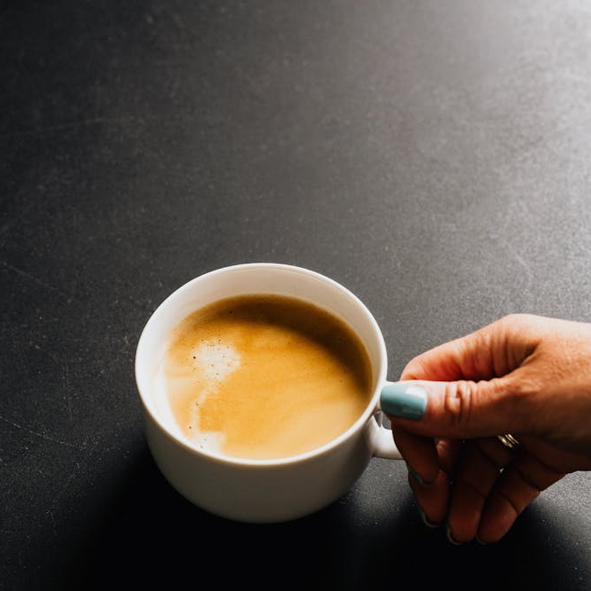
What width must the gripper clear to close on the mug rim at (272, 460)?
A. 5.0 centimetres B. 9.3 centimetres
B.
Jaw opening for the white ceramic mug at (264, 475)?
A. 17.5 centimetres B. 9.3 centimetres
B.
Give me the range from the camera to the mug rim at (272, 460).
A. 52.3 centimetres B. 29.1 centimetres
A.
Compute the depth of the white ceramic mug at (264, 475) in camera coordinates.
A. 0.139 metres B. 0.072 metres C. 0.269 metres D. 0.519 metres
D.
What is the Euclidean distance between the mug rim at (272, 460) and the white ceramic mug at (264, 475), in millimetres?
7 millimetres.
